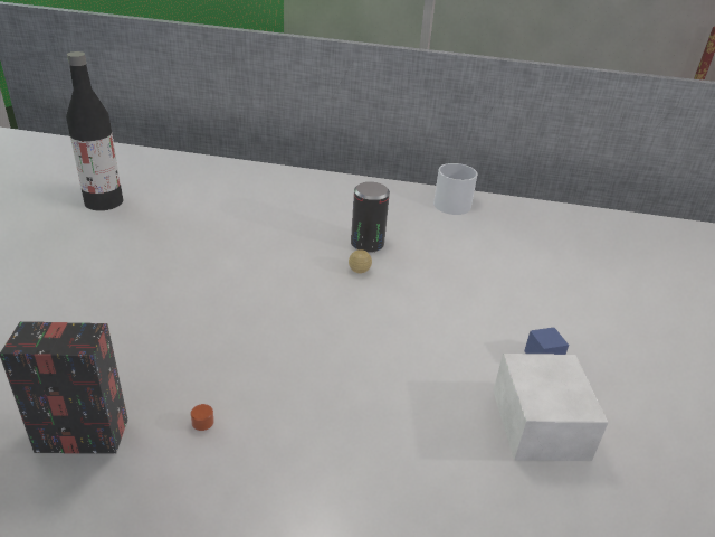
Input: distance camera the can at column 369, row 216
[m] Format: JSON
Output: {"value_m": 1.15}
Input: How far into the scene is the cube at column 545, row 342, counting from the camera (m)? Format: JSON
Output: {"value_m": 0.95}
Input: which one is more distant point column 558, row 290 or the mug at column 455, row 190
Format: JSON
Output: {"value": "mug at column 455, row 190"}
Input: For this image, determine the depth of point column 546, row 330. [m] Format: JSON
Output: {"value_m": 0.97}
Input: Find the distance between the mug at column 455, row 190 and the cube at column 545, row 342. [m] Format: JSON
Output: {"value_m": 0.46}
